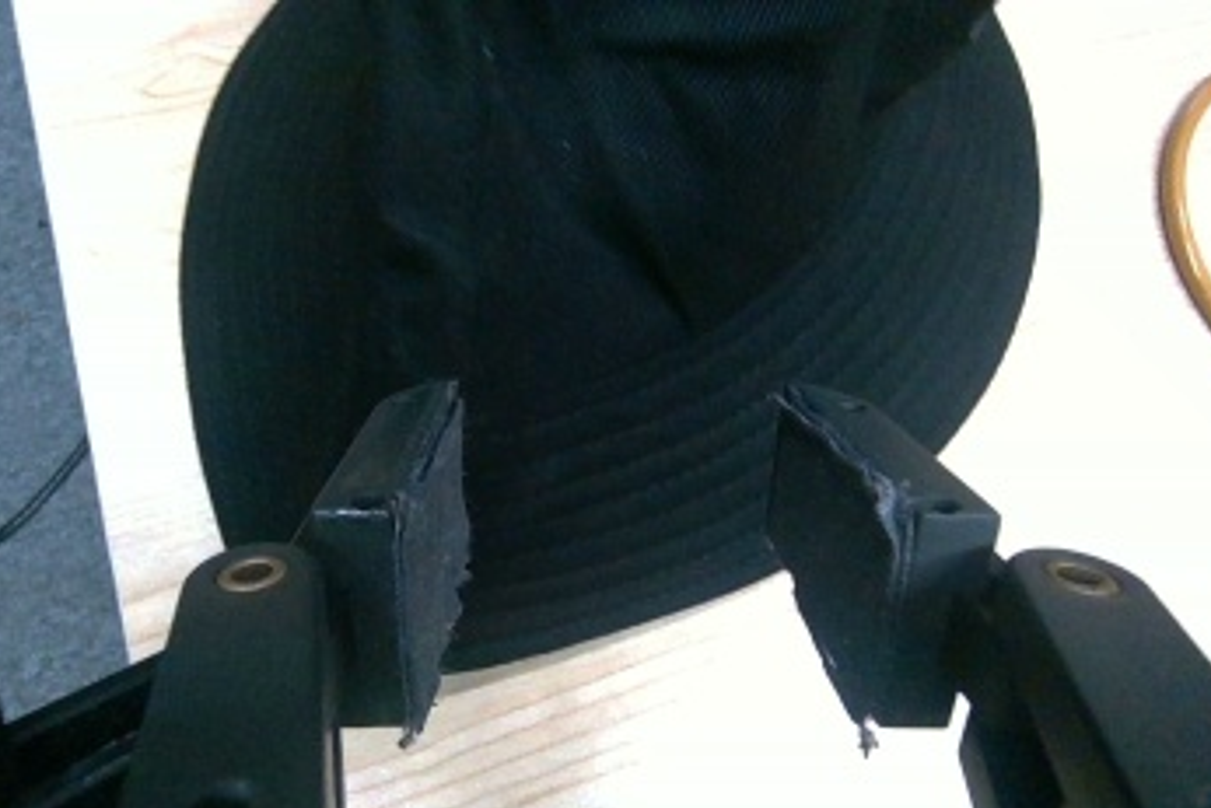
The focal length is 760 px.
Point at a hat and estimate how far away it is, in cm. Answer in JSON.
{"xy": [624, 211], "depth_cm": 14.7}
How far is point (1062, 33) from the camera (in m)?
0.258
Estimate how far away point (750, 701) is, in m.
0.184
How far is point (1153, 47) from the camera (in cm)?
25.7
